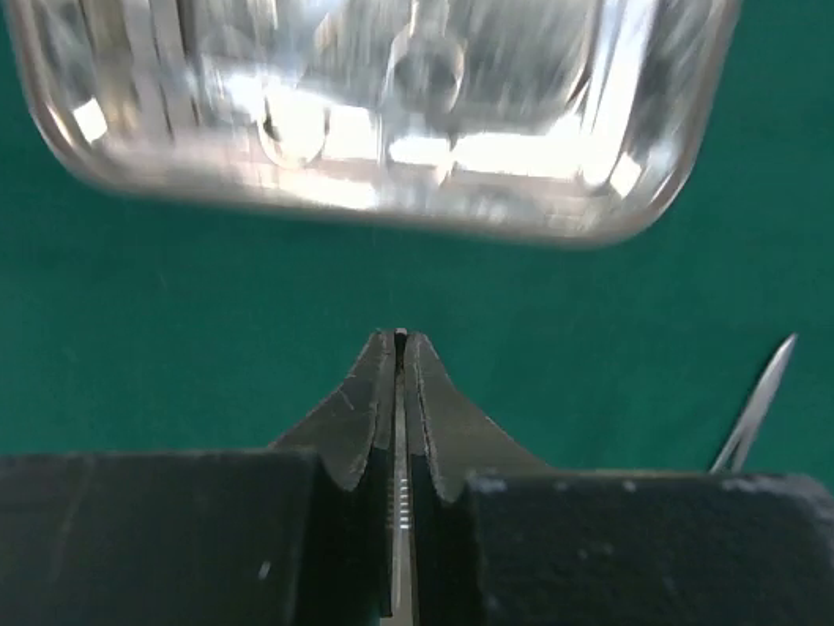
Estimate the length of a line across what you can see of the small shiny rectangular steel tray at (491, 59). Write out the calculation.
Actual span ≈ 24.6 cm
Edges: (21, 64), (721, 64)
Span in pixels = 721 − 21 = 700 px
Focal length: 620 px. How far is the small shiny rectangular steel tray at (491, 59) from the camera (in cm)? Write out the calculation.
Distance from the camera = focal length × actual span / span in pixels = 620 × 24.6 / 700 = 21.8 cm
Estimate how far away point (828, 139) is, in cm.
20.1
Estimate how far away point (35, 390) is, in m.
0.321
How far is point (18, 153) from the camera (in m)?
0.253
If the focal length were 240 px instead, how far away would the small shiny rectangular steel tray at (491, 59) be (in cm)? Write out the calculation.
Distance from the camera = focal length × actual span / span in pixels = 240 × 24.6 / 700 = 8.4 cm
